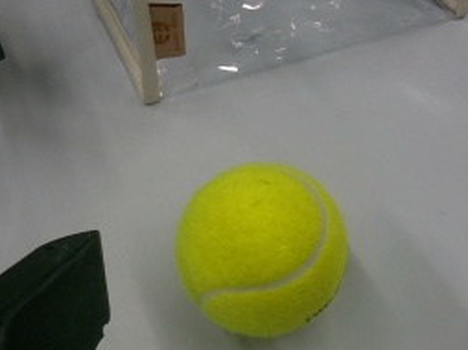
Taking the small tan label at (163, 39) as the fixed target, in which direction, right or left, must the tennis ball travel within the frame?
Answer:
left
I need to know whether the tennis ball is narrow enough for fingers that open to 1 inch. Is it?
Answer:
no
which direction in depth does the tennis ball travel to get to the small tan label: farther from the camera or closer to it?
Answer:
farther
Moving the tennis ball toward the small tan label: up or down, as seen in the picture?
Answer:
up
